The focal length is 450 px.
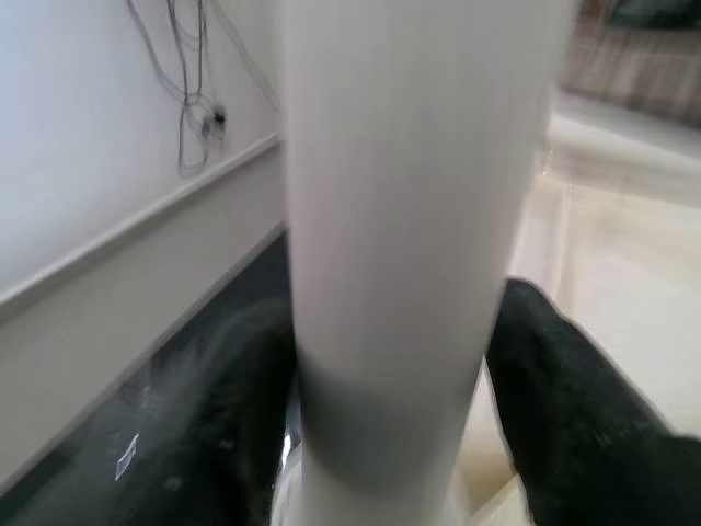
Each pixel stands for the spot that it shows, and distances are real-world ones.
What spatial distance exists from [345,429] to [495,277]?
0.118 ft

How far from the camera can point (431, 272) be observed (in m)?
0.06

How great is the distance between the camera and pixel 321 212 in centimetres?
6.2

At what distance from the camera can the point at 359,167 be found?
0.06 meters

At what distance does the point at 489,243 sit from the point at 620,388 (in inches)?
1.08

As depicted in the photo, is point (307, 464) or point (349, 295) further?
point (307, 464)

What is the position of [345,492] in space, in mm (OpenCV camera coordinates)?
(-1, 45, 86)

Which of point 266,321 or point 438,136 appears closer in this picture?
point 438,136

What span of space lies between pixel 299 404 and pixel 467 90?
0.06m

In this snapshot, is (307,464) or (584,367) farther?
(307,464)

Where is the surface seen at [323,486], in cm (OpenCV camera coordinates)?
(-0.6, 4.5, 8.9)

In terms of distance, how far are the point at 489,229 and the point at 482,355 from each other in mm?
25

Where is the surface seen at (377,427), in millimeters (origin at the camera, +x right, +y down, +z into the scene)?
(4, 28, 74)

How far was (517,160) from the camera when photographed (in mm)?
62

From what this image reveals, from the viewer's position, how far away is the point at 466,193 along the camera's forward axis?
6.0 centimetres

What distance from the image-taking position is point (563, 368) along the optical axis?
66 mm

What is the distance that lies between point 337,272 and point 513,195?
2.7 centimetres

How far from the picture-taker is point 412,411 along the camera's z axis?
0.07m

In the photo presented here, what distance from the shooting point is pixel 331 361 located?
0.07m

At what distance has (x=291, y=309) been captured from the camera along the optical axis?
0.273 feet
